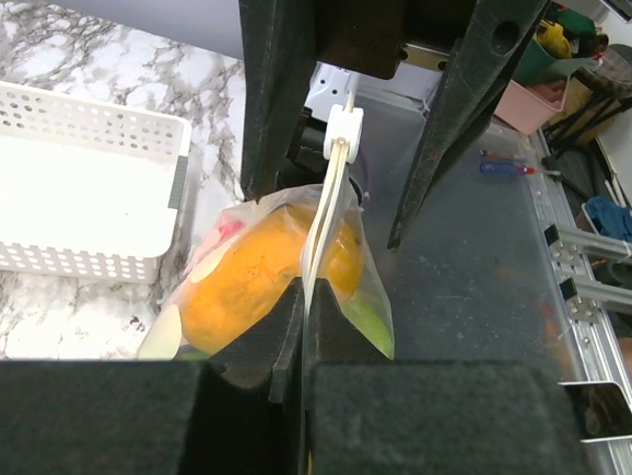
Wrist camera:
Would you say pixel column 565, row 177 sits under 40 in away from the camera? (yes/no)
no
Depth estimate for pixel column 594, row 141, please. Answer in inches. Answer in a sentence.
Relative to the camera, pixel column 594, row 141 sits at a depth of 102.2 in.
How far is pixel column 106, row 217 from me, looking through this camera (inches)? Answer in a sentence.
The camera is separated from pixel column 106, row 217 by 21.2 in.
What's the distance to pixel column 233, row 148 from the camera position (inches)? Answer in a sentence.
Seen from the camera, pixel column 233, row 148 lies at a depth of 26.1 in.
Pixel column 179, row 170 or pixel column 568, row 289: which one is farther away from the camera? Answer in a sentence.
Of pixel column 179, row 170 and pixel column 568, row 289, the camera is farther from pixel column 568, row 289.
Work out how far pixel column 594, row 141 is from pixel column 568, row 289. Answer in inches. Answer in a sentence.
The estimated distance from pixel column 568, row 289 to pixel column 594, row 141 is 95.0 in.
